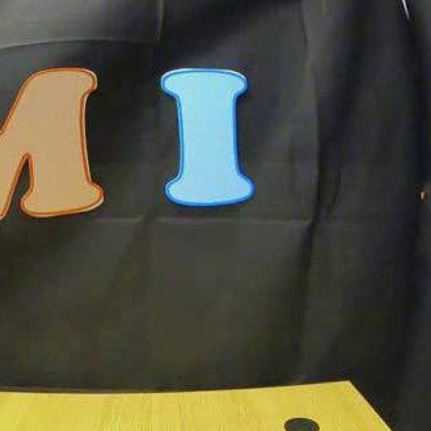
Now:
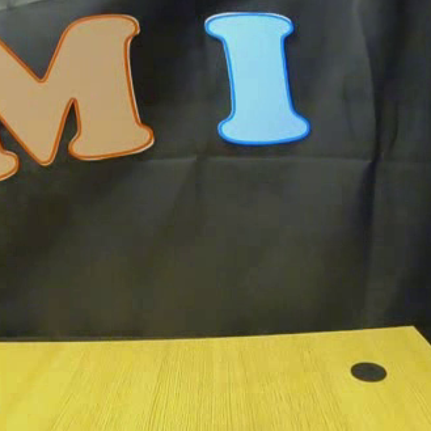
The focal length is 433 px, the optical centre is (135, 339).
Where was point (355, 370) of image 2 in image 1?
[289, 425]
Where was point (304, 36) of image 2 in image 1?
[257, 93]
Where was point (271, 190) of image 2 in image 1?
[213, 250]
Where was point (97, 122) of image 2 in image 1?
[49, 179]
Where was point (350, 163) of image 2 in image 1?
[290, 224]
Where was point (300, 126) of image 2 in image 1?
[244, 187]
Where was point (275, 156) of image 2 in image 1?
[218, 217]
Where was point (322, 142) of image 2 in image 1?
[265, 203]
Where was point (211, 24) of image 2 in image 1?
[167, 80]
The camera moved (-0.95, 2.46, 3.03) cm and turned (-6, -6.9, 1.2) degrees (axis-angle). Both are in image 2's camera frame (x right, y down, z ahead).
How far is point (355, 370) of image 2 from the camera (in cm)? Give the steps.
In image 1: (289, 425)
Lens distortion: too large to triangulate
Estimated depth ≈ 59.6 cm
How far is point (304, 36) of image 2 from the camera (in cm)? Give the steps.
In image 1: (257, 93)
Lens distortion: too large to triangulate
Estimated depth ≈ 48.8 cm
